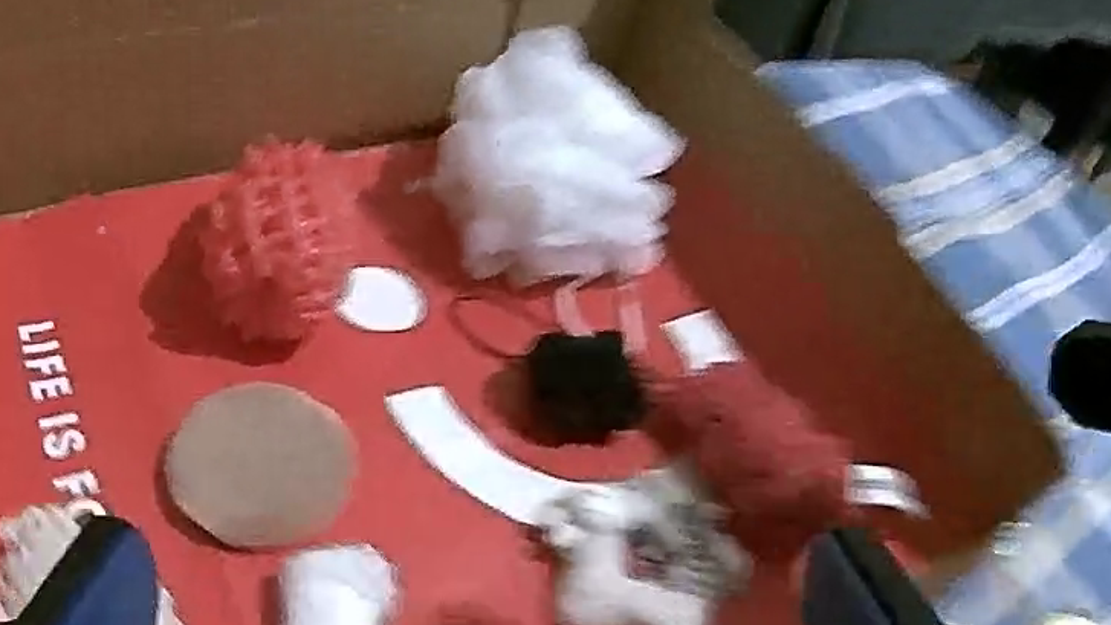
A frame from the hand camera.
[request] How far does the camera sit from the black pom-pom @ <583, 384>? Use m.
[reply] 0.298 m, roughly.
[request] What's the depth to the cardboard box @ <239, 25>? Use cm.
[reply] 31.7 cm.
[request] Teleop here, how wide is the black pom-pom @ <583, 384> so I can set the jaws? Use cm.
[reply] About 4.2 cm across.
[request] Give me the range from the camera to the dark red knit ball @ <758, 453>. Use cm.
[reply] About 28.7 cm from the camera.
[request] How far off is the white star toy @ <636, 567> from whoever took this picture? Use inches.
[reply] Roughly 10.6 in.
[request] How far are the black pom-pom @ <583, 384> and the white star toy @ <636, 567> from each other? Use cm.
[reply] About 6.1 cm, straight-line.
